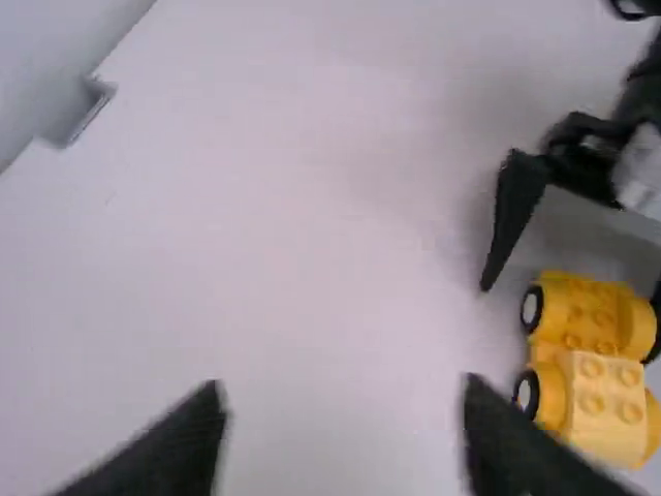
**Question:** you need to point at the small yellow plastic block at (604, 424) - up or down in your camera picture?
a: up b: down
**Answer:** b

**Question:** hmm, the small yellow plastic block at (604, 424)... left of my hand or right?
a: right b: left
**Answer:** a

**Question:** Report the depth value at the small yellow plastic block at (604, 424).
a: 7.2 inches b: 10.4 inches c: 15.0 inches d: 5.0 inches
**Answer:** a

